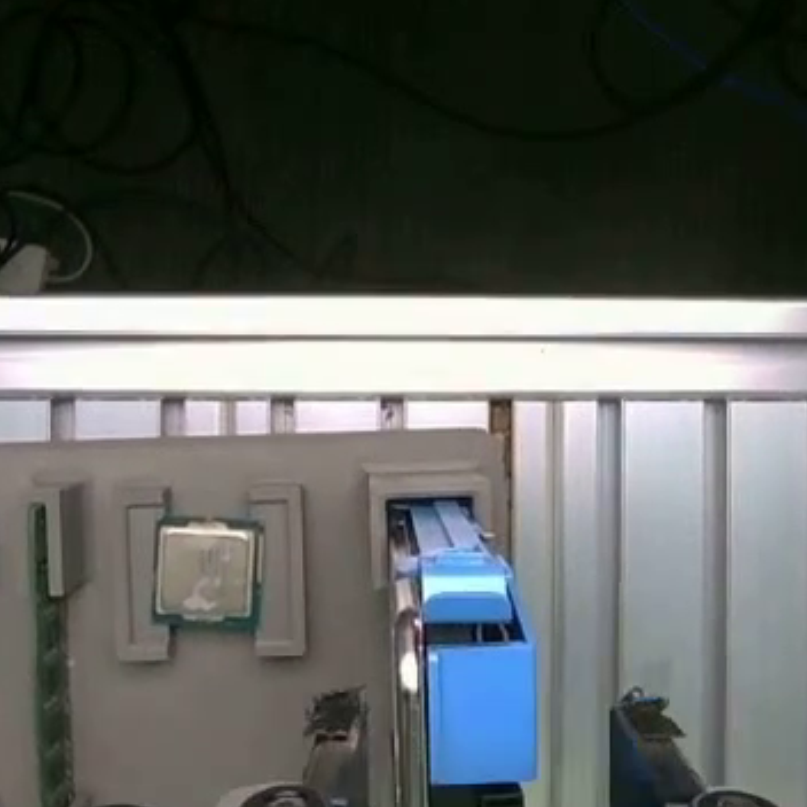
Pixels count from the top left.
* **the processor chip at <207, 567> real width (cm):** 3
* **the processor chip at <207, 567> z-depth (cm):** 31
